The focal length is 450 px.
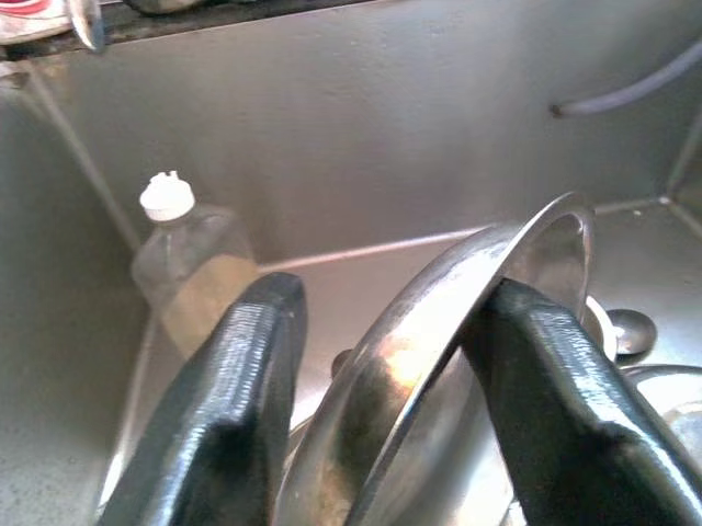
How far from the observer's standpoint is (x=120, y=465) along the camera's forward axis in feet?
0.982

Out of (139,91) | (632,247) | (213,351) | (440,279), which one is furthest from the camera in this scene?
(632,247)

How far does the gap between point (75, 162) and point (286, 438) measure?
325mm

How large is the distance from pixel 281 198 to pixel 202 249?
0.108 meters

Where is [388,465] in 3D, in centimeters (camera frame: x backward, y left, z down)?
(-7.5, -0.6, 3.5)

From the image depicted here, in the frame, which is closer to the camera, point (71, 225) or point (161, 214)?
point (161, 214)

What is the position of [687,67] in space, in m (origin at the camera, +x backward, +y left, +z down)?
(-0.343, -0.263, -0.154)

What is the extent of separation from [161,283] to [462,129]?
256 mm

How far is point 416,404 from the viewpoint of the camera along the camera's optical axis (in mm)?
74

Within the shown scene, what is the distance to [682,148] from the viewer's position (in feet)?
1.304

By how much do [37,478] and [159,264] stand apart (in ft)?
0.432

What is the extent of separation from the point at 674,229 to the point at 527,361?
17.21 inches

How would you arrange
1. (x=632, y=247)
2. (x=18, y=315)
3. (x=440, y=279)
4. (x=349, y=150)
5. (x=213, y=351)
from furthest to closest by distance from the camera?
(x=632, y=247) → (x=349, y=150) → (x=18, y=315) → (x=440, y=279) → (x=213, y=351)

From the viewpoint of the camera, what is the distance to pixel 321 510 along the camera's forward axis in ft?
0.255

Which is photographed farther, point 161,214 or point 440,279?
point 161,214

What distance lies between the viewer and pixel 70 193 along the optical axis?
307 mm

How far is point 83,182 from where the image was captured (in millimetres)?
324

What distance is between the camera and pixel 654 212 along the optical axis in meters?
0.428

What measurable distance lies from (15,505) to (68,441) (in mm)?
46

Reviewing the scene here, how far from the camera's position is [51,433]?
250mm

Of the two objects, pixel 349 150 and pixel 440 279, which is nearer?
pixel 440 279

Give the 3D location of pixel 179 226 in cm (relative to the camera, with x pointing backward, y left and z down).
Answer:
(-26.5, 10.8, -2.1)

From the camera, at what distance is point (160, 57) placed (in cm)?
28.6
